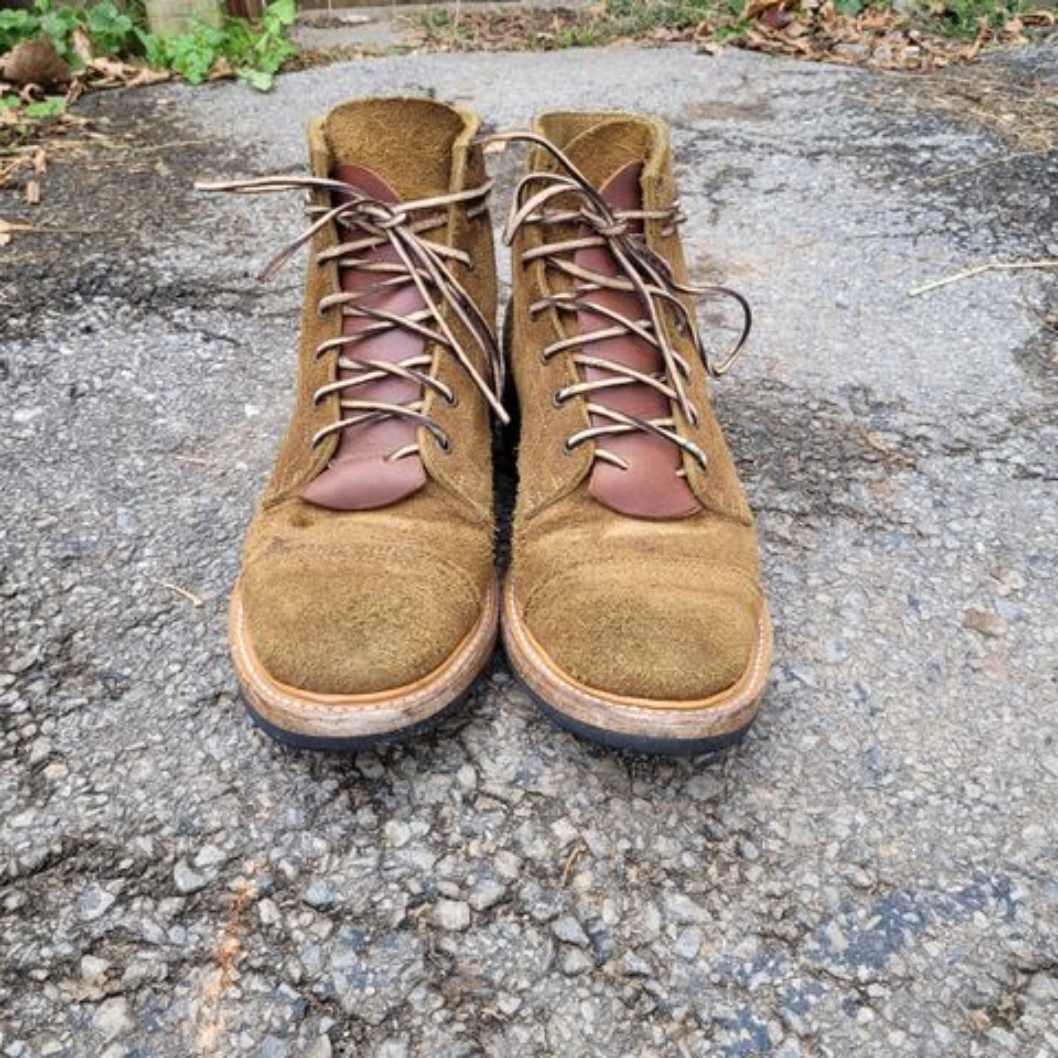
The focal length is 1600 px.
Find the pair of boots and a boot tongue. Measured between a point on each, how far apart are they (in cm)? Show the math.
Pair of boots: pixel (422, 448), depth: about 72.3 cm
Boot tongue: pixel (642, 402), depth: about 74.0 cm
Difference in the image plane: about 10.3 cm
Depth difference = 74.0 - 72.3 = 1.7 cm
Straight-line distance = sqrt(difference in the image plane^2 + depth difference^2) = sqrt(10.3^2 + 1.7^2) = 10.4 cm
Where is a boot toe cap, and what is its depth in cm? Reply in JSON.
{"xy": [355, 618], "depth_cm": 66.2}
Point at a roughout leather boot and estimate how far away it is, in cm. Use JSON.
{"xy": [378, 439], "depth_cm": 72.8}
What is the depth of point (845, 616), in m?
0.774
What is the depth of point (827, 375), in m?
0.974
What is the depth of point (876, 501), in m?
0.854
